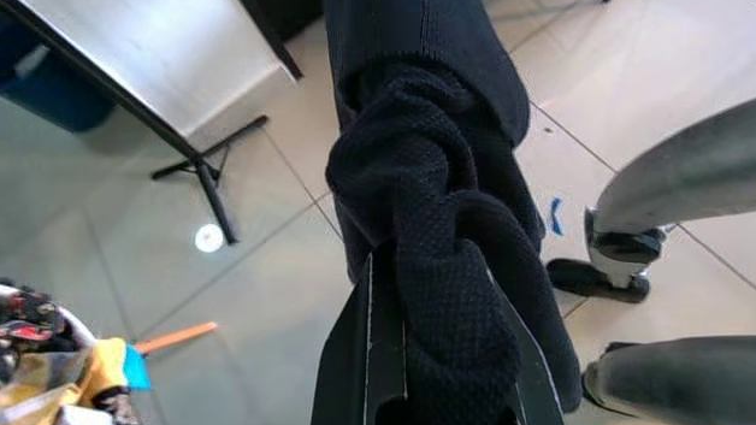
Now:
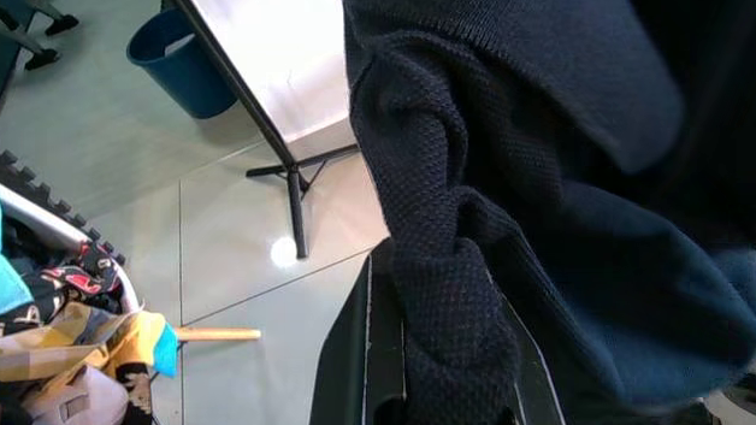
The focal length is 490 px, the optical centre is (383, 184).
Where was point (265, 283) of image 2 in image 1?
[205, 276]
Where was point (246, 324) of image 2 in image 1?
[198, 320]
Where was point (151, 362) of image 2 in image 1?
[124, 383]
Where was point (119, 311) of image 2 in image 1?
[75, 347]
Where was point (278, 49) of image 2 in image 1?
[150, 47]
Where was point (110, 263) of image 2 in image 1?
[52, 306]
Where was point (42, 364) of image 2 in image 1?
[22, 417]
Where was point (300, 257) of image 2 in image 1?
[231, 242]
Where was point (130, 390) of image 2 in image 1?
[113, 413]
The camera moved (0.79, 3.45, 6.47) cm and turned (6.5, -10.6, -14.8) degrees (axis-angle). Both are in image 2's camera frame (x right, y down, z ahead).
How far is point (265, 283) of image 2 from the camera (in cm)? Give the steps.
In image 1: (205, 276)
Lens distortion: small
Corrected for the turn = (205, 276) rotated by (-6.5, 10.6, 14.8) degrees = (275, 292)
Parallax in x = 275 - 265 = 10 px
Pixels from centre = 275 - 383 = -108 px
Depth = (focal length · move right - pixels from centre · move ahead) / parallax = (490 · 0.79 - (-108) · 6.47) / 10 = (387.1 - (-698.76)) / 10 = 1085.86 / 10 = 108.6 cm
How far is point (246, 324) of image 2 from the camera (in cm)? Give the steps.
In image 1: (198, 320)
Lens distortion: small
Corrected for the turn = (198, 320) rotated by (-6.5, 10.6, 14.8) degrees = (257, 332)
Parallax in x = 257 - 246 = 11 px
Pixels from centre = 257 - 383 = -126 px
Depth = (focal length · move right - pixels from centre · move ahead) / parallax = (490 · 0.79 - (-126) · 6.47) / 11 = (387.1 - (-815.22)) / 11 = 1202.32 / 11 = 109.3 cm
